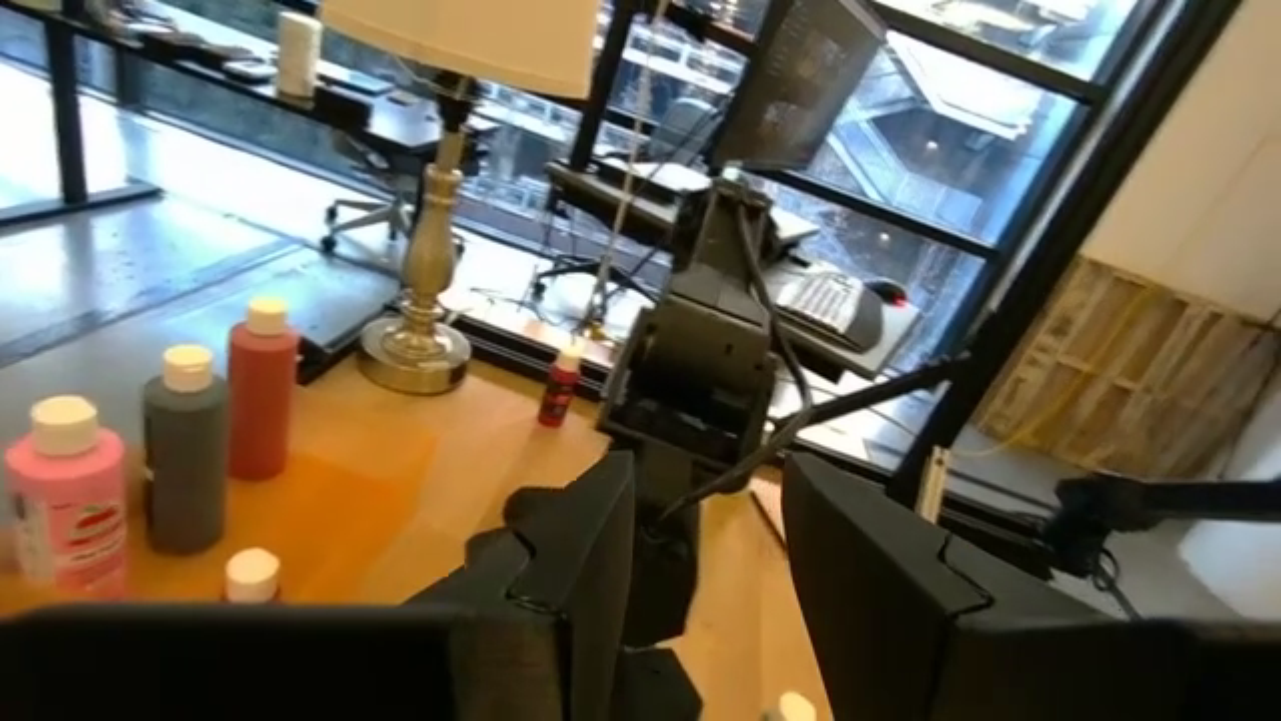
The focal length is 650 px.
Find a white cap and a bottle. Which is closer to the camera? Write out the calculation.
White cap: pixel (65, 413), depth ≈ 35.2 cm
Bottle: pixel (185, 393), depth ≈ 42.8 cm
Compare the depths: 35.2 < 42.8
Closer: white cap
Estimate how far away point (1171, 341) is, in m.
3.23
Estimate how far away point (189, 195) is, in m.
2.90
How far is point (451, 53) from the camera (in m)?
0.53
